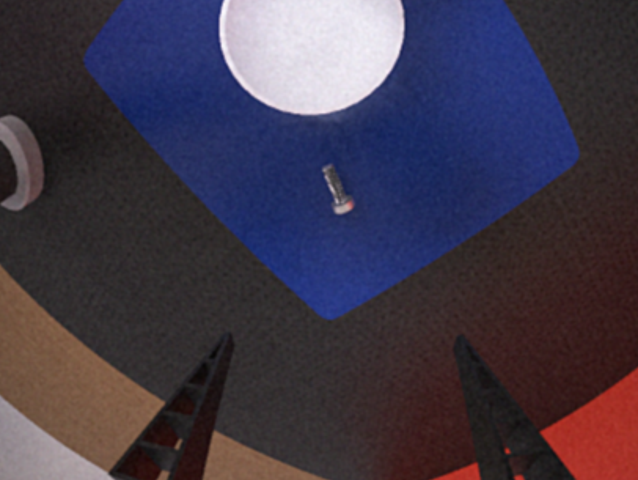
* **gripper proximity winner the bowl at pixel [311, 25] vs the bolt:** bolt
* **pixel [370, 326] left/right of gripper:** right
* **pixel [423, 416] sideways correction (mm; use signs: + is right):** +99
* **pre-approach TCP alignment for pixel [582, 14] (mm; count right and up as positive):** [+168, +141]
* **fingertip plane to pixel [423, 416] (mm):** 140
* **Own-frame vertical end effector shift toward pixel [423, 416]:** down
